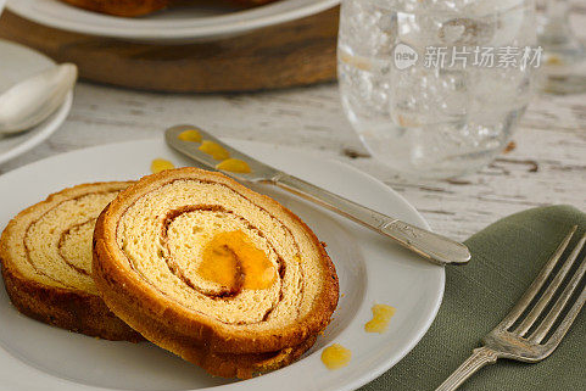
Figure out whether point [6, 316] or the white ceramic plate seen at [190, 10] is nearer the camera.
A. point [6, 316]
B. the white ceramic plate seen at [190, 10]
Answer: A
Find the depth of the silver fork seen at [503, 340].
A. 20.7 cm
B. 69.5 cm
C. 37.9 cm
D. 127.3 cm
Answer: B
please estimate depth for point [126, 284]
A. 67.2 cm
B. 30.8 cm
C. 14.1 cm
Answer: A
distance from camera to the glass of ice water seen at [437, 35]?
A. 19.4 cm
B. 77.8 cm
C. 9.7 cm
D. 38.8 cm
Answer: B
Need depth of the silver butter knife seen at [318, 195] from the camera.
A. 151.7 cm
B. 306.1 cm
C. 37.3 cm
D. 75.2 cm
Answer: D
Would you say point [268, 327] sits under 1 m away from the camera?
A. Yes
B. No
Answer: A
